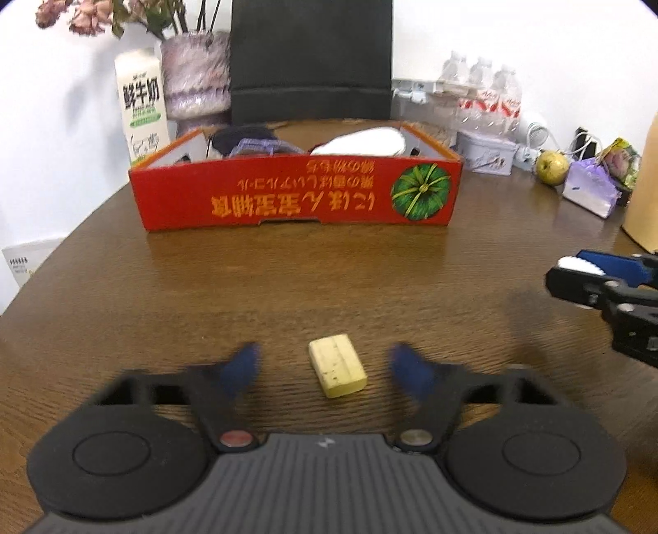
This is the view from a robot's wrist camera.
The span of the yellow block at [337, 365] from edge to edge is 2.3 cm.
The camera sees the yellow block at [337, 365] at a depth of 14.8 cm.
